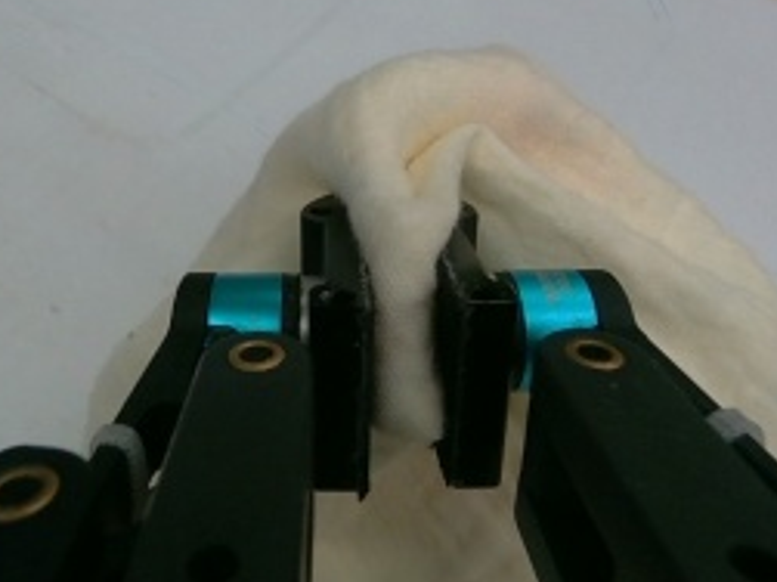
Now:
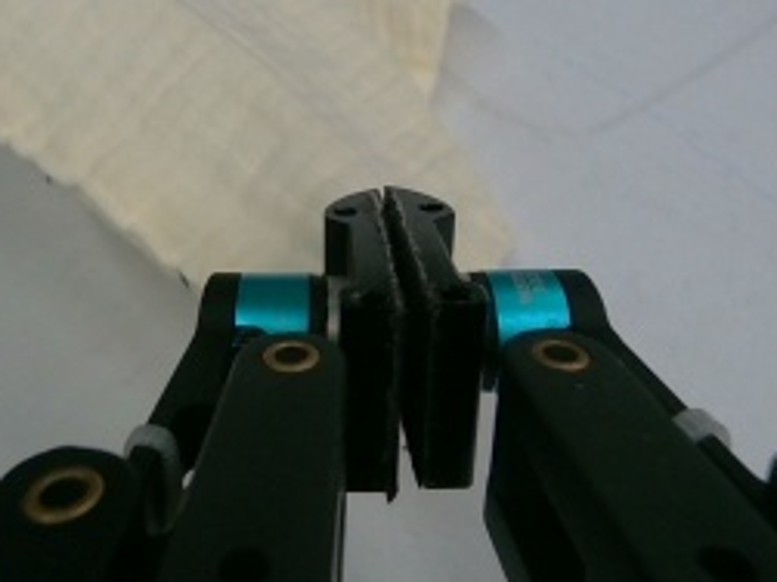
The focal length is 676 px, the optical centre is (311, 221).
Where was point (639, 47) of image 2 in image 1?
[230, 66]
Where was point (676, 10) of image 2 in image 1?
[261, 30]
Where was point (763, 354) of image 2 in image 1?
hidden
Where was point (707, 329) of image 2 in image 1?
hidden
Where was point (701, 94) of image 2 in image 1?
[272, 96]
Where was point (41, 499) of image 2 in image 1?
on the gripper
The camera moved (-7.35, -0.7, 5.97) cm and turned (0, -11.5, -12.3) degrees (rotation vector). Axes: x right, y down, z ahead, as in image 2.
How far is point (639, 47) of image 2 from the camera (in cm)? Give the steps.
In image 1: (230, 66)
Lens distortion: small
With the camera's turn undone = (230, 66) rotated by (0, 11.5, 12.3) degrees = (400, 67)
Parallax in x = 400 - 639 = -239 px
Pixels from centre = 400 - 311 = 89 px
Depth = (focal length · move right - pixels from centre · move ahead) / parallax = (676 · (-7.35) - 89 · 5.97) / (-239) = (-4968.6 - 531.33) / (-239) = -5499.93 / (-239) = 23.0 cm
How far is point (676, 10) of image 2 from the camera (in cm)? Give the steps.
In image 1: (261, 30)
Lens distortion: small
With the camera's turn undone = (261, 30) rotated by (0, 11.5, 12.3) degrees = (439, 36)
Parallax in x = 439 - 676 = -237 px
Pixels from centre = 439 - 311 = 128 px
Depth = (focal length · move right - pixels from centre · move ahead) / parallax = (676 · (-7.35) - 128 · 5.97) / (-237) = (-4968.6 - 764.16) / (-237) = -5732.76 / (-237) = 24.2 cm
